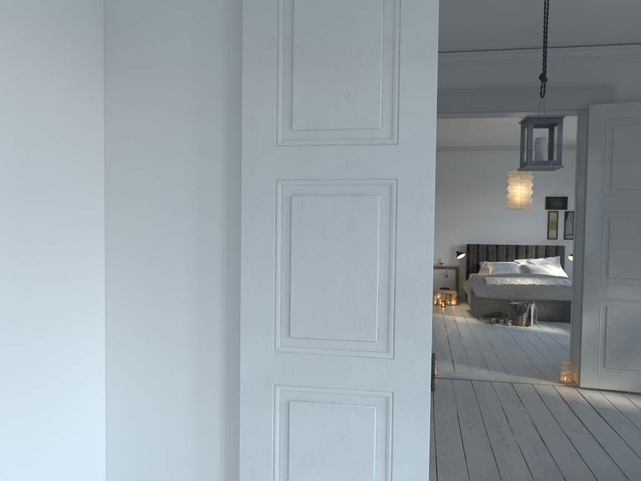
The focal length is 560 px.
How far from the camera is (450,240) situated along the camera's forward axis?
33.8ft

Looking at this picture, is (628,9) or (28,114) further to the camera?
(628,9)

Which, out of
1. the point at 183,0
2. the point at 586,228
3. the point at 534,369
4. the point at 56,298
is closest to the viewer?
the point at 56,298

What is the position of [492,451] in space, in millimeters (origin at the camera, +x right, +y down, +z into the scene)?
(1028, 1195, 3310)

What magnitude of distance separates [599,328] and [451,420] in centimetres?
166

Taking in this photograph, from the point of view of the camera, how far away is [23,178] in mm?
1695

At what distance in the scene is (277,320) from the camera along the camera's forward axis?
194 centimetres

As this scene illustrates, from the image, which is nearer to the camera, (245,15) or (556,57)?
(245,15)

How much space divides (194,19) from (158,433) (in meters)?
1.56

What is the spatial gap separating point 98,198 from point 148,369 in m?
0.67

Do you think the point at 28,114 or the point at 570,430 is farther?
the point at 570,430

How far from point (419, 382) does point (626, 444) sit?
2.36m

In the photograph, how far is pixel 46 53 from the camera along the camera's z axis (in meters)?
1.79

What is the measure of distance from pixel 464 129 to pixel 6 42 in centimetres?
751

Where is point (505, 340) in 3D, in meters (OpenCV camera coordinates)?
(2.21, 1.07, 6.63)

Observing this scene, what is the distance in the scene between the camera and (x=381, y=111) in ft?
6.08

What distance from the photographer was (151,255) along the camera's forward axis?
6.89ft

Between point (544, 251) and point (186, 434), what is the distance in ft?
29.4

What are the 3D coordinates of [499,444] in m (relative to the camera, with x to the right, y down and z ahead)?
(1.10, 1.19, 3.40)

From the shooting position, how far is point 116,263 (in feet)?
6.98

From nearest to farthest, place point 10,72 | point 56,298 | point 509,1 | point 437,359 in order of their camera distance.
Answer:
point 10,72 → point 56,298 → point 509,1 → point 437,359

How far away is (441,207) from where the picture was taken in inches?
405

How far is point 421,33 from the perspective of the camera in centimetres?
181
